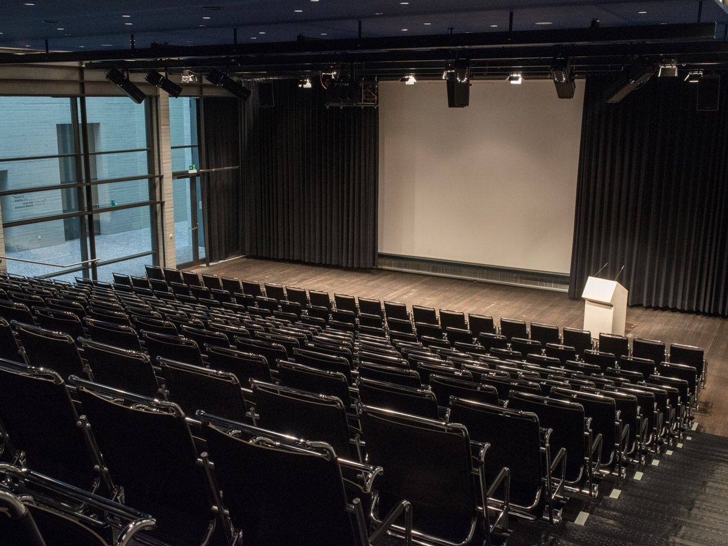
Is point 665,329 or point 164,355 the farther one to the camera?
point 665,329

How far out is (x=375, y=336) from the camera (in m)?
8.92

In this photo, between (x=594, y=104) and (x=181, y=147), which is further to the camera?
(x=181, y=147)

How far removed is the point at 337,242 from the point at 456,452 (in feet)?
48.2

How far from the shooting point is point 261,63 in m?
10.2

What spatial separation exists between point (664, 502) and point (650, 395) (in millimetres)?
1431

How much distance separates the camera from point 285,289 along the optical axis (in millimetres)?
12360

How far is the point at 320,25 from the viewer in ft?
26.6

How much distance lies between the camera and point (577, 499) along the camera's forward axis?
4649 mm

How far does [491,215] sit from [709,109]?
5.90 m

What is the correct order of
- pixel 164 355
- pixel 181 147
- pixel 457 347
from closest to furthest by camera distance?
pixel 164 355 < pixel 457 347 < pixel 181 147

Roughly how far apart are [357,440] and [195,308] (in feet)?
19.4

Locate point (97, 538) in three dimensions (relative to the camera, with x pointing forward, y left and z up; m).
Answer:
(1.73, 0.66, -0.66)

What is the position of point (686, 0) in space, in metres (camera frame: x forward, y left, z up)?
(5.94, -2.69, 2.28)

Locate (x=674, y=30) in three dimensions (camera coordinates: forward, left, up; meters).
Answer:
(6.65, -2.90, 2.27)

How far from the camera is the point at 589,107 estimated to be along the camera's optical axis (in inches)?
556

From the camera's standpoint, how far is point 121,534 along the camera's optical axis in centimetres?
204

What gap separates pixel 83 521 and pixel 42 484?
2.09 feet

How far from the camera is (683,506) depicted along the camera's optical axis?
4.87 metres

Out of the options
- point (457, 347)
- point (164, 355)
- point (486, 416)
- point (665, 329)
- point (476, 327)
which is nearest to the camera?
point (486, 416)

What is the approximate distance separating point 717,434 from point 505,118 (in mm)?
8526

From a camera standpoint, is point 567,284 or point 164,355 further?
point 567,284

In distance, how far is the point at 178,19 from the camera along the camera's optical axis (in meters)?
7.76
